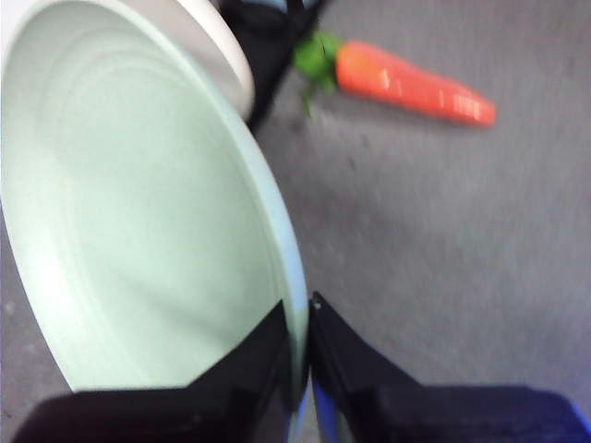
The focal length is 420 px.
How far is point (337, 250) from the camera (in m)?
0.36
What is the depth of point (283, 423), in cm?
10.0
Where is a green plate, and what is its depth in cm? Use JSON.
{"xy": [150, 233], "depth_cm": 17.9}
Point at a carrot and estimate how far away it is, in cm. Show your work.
Location: (366, 71)
Edges: (294, 53), (492, 103)
Span in pixels = √((492 − 294)² + (103 − 53)²) = 204 px
Actual span ≈ 18.9 cm
Depth = focal length × actual span / span in pixels = 420 × 18.9 / 204 = 38.9 cm
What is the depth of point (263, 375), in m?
0.08
